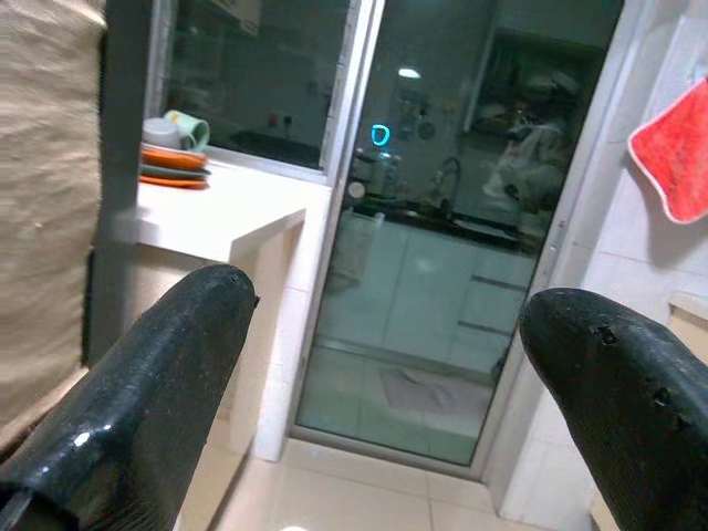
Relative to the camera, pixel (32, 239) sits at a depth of 0.324 m.
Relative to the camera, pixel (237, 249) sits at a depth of 0.632 m.
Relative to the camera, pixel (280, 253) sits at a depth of 0.955 m.
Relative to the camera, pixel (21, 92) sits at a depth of 0.290 m.
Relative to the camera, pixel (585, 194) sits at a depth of 1.075 m.
